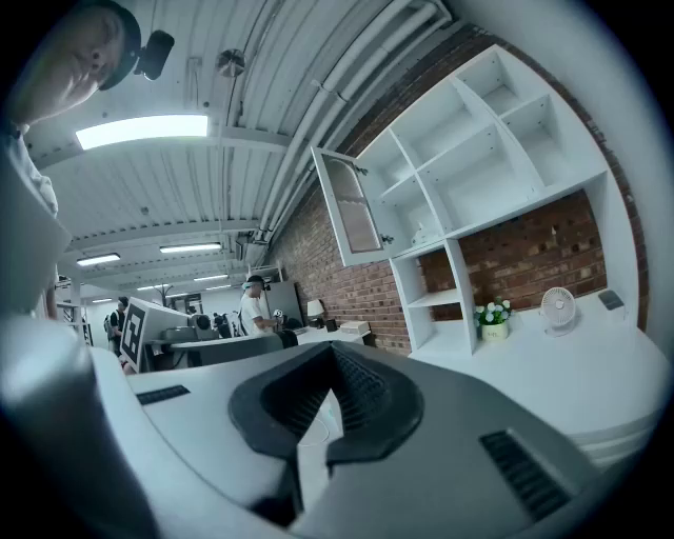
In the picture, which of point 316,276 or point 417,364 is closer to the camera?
point 417,364

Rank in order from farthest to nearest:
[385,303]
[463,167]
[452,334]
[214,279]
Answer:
1. [214,279]
2. [385,303]
3. [452,334]
4. [463,167]

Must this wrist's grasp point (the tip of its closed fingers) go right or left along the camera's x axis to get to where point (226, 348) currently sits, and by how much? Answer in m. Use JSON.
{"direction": "left", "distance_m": 0.073}

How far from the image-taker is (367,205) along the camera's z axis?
0.795m

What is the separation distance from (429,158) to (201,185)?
2580 mm

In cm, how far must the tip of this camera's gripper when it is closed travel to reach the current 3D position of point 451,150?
78.9

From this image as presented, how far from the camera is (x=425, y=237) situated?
651mm

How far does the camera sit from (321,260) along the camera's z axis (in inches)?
76.97

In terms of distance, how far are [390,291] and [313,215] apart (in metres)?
1.382

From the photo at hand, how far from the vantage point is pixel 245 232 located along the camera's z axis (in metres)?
3.389

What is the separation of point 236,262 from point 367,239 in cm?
404.4

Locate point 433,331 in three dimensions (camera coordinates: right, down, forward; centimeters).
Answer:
(59.9, 39.2, 83.0)

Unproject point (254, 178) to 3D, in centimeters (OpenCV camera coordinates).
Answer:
(-112.7, -124.5, 195.1)

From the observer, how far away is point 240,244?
3363mm

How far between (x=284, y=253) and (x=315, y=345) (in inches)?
120.76

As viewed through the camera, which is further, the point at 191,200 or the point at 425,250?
the point at 191,200

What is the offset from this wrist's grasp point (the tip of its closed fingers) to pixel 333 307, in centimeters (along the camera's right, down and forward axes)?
(-0.2, 44.8, 176.2)

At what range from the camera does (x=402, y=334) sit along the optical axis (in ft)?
3.700

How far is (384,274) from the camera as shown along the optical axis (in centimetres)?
121.4

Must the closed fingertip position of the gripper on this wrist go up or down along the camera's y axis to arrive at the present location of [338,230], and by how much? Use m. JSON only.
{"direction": "up", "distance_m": 0.204}

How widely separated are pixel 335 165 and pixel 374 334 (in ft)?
4.458

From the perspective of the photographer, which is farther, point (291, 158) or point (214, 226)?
point (214, 226)

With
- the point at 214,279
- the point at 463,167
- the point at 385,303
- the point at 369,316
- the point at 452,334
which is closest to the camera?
the point at 463,167

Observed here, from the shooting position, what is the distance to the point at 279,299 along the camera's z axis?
7.963 ft

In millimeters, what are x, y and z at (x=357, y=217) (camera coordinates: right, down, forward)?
(112, -233, 736)

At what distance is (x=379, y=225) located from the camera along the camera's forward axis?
80.3 cm

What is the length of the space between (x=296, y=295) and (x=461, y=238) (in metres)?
2.474
